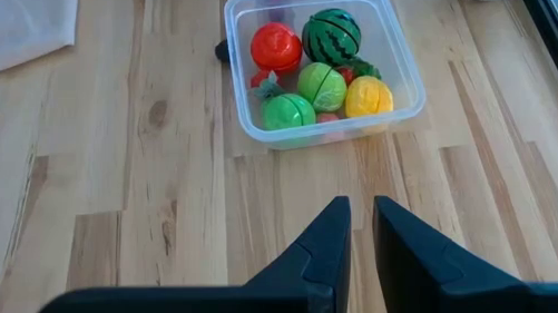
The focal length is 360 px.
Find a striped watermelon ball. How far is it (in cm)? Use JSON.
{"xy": [331, 36], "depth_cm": 37.9}
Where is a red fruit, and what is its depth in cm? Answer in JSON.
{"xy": [345, 70], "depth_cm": 39.6}
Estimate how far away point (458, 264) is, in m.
0.064
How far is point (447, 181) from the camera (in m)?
0.389
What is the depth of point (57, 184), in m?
0.352
